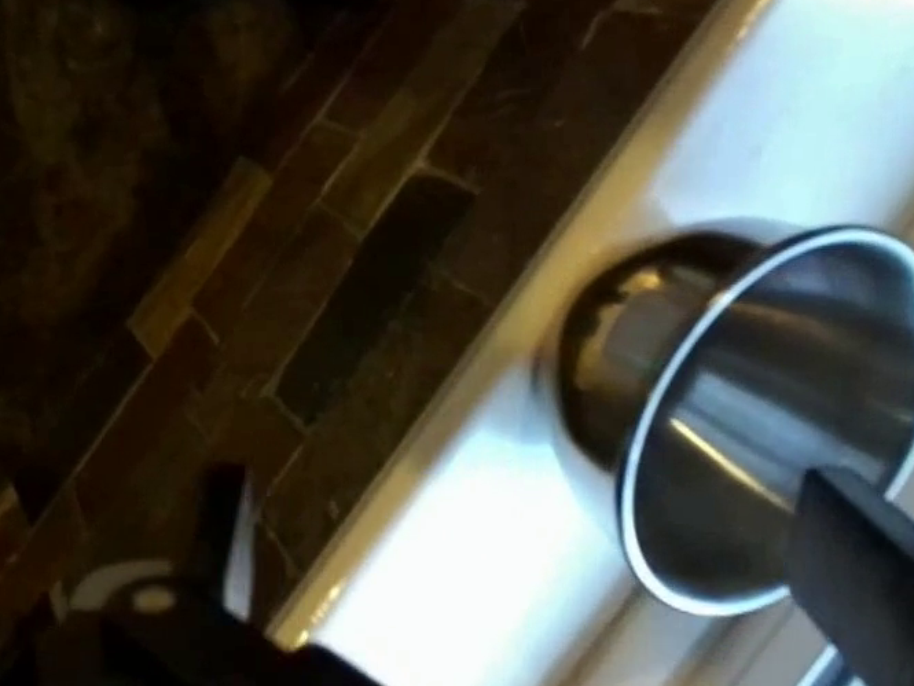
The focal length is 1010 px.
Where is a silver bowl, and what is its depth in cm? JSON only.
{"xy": [745, 360], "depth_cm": 26.2}
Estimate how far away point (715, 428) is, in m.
0.27
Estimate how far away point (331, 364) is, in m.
0.34
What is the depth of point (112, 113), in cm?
45.6
